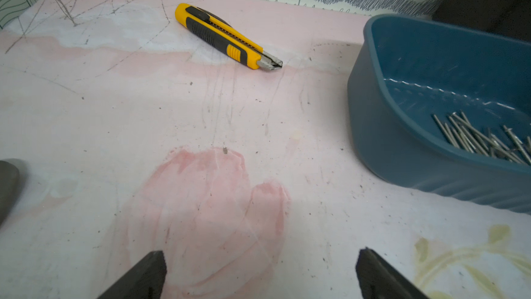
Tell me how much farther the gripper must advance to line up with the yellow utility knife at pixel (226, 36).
around 19.8 cm
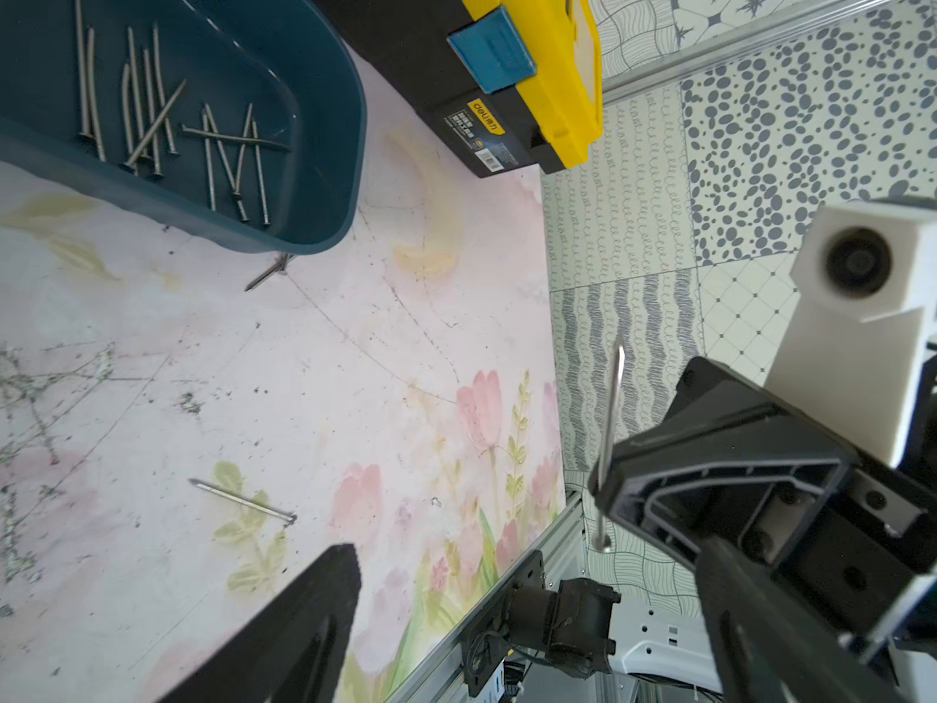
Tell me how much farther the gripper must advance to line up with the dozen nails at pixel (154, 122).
around 19.6 cm
